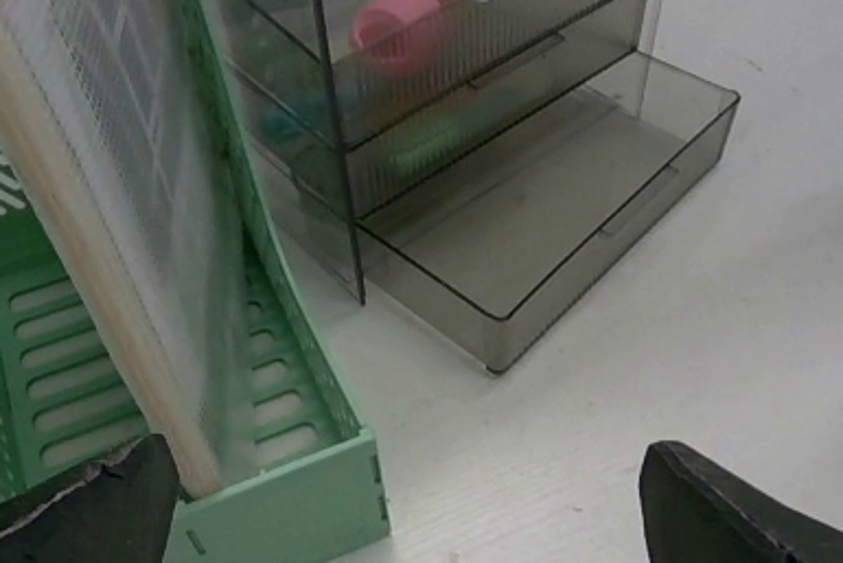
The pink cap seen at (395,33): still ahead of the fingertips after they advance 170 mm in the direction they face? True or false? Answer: true
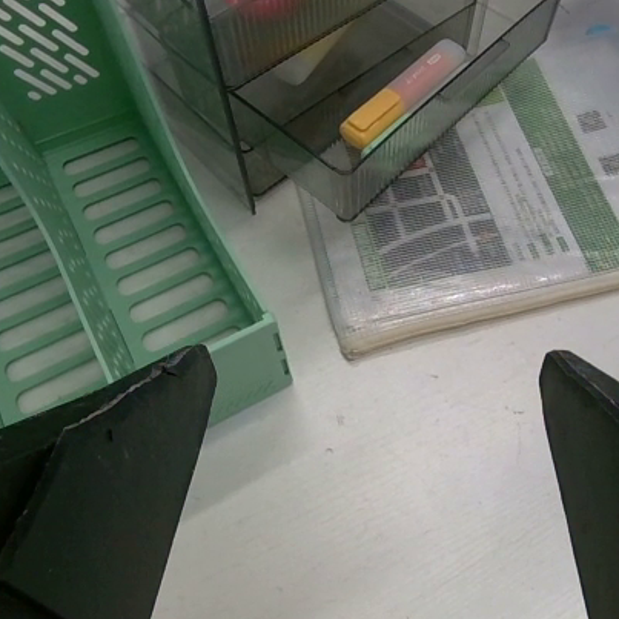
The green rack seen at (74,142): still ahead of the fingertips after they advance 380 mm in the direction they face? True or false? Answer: false
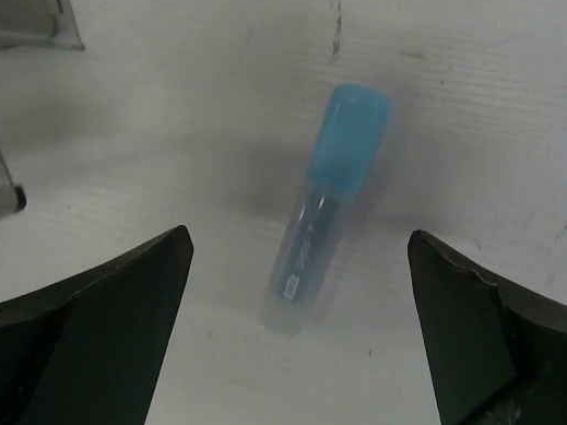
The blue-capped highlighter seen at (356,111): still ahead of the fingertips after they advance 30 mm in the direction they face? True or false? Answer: true
